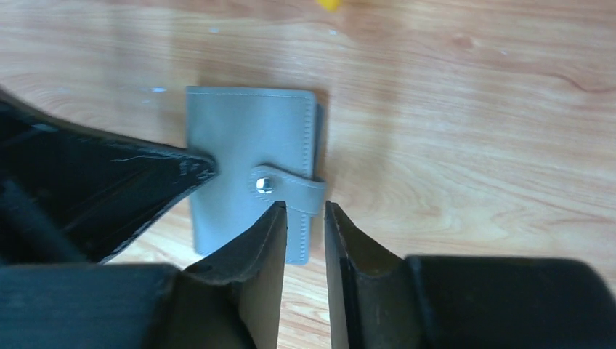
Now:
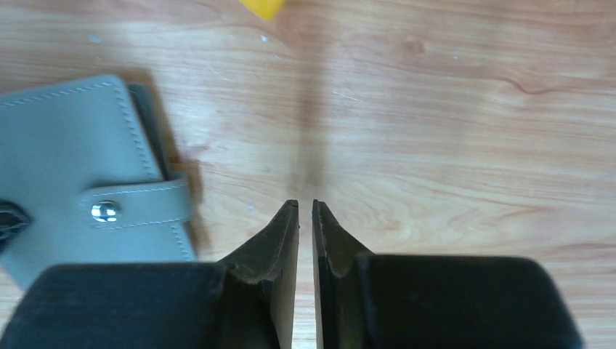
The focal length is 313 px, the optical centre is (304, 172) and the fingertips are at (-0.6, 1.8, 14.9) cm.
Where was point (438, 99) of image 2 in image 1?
[486, 91]
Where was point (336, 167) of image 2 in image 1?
[384, 148]
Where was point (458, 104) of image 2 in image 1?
[506, 98]
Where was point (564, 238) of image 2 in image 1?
out of view
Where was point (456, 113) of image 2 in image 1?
[504, 107]
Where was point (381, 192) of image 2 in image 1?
[423, 176]
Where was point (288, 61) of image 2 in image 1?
[350, 51]
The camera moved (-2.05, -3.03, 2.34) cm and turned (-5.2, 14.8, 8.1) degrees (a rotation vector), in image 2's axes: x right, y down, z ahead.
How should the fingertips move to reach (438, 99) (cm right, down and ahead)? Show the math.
In image 1: (486, 91)
Lens distortion: small
Without the rotation = (486, 91) rotated by (5.2, -14.8, -8.1) degrees = (380, 52)
Disparity in x = 380 - 438 = -58 px
Pixels from centre = 380 - 304 = 76 px
Depth = (focal length * move right - pixels from centre * move ahead) / disparity = (313 * (-2.05) - 76 * 2.34) / (-58) = (-641.65 - 177.84) / (-58) = -819.49 / (-58) = 14.1 cm
Right of the camera = (x - centre x) * depth / focal length = (438 - 304) * 14.1 / 313 = 6.0 cm
Down from the camera = (y - centre y) * depth / focal length = (99 - 172) * 14.1 / 313 = -3.3 cm
Offset = (right, down, depth) - fingertips = (6.0, -3.3, 14.1) - (-0.6, 1.8, 14.9) = (6.6, -5.1, -0.8) cm
If I closed now, would that point be between the fingertips? no
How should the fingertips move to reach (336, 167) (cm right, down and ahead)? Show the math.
In image 1: (384, 148)
Lens distortion: small
Without the rotation = (384, 148) rotated by (5.2, -14.8, -8.1) degrees = (296, 115)
Disparity in y = 115 - 167 = -52 px
Pixels from centre = 115 - 172 = -57 px
Depth = (focal length * move down - pixels from centre * move ahead) / disparity = (313 * (-3.03) - (-57) * 2.34) / (-52) = (-948.39 - (-133.38)) / (-52) = -815.01 / (-52) = 15.7 cm
Right of the camera = (x - centre x) * depth / focal length = (336 - 304) * 15.7 / 313 = 1.6 cm
Down from the camera = (y - centre y) * depth / focal length = (167 - 172) * 15.7 / 313 = -0.3 cm
Offset = (right, down, depth) - fingertips = (1.6, -0.3, 15.7) - (-0.6, 1.8, 14.9) = (2.2, -2.1, 0.8) cm
If I closed now, would that point be between the fingertips? no
